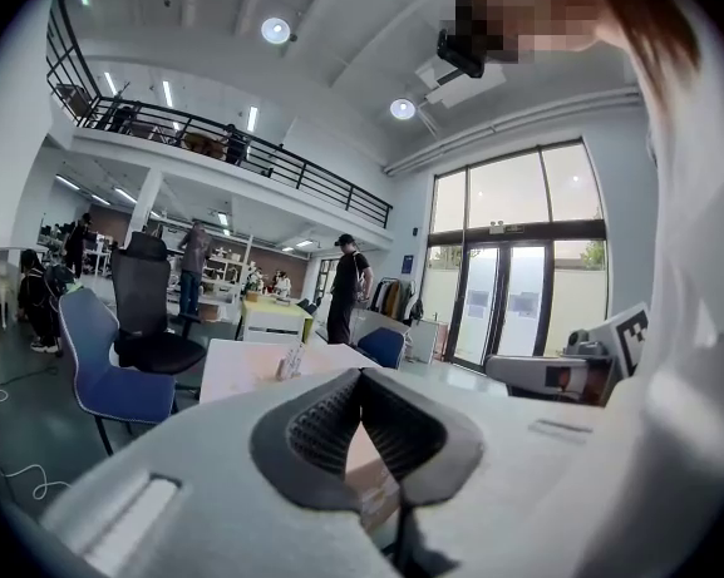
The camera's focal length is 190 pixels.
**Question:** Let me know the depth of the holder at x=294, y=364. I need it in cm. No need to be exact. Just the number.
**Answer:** 56

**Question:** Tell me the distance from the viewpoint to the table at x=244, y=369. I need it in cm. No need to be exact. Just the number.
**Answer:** 57

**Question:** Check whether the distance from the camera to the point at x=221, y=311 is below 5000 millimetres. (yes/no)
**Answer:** yes

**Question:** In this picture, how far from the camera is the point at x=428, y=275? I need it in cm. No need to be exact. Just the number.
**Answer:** 427

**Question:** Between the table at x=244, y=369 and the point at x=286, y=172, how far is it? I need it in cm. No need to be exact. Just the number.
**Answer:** 427

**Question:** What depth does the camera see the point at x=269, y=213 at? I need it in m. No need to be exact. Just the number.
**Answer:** 3.98

